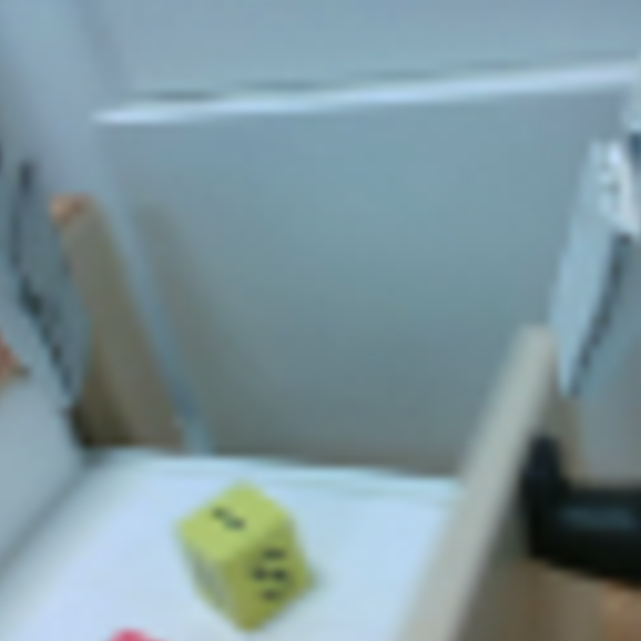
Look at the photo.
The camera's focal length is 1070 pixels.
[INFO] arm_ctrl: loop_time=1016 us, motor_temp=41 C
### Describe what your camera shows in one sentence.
A yellow cube with dark dots like a die sits on a white surface inside what looks like an open drawer, with a dark handle on the right and a bit of something red or pink at the bottom edge.

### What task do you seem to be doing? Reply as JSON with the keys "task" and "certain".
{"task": "picking up a die from a drawer or placing it there", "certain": false}

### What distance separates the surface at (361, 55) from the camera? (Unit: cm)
50.9 centimeters.

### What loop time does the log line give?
The log line gives a loop time of 1016 us.

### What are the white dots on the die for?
The dots are dark, not white; they mark numbers.

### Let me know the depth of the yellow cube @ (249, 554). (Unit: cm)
39.5 centimeters.

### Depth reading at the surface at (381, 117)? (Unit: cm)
49.8 centimeters.

